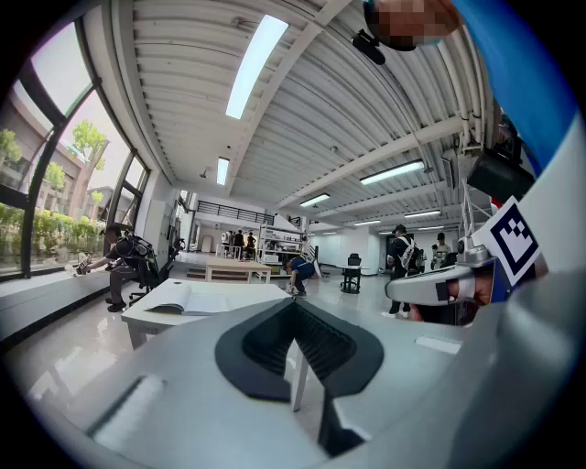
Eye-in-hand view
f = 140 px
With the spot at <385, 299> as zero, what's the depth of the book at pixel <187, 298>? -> -2.50m
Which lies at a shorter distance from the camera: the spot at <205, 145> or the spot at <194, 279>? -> The spot at <205, 145>
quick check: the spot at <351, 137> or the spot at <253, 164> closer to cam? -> The spot at <351, 137>
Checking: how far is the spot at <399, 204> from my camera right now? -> 3.97m
